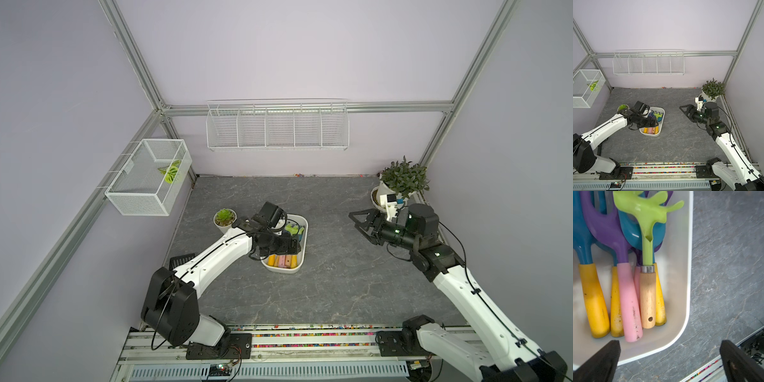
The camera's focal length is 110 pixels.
How far is the storage box at <687, 274> laterally from where the fingertips are (inches)? Round it. Tell me briefly. Answer: Maybe 1 in right.
Depth estimate for the rake at <647, 212>, please. In inches, please. Round it. Tell me briefly. Answer: Maybe 5 in.
tcp to the storage box at <687, 274> along the approach axis, how far
In inches, please. Round it. Answer in a sentence. Answer: It's 3 in.
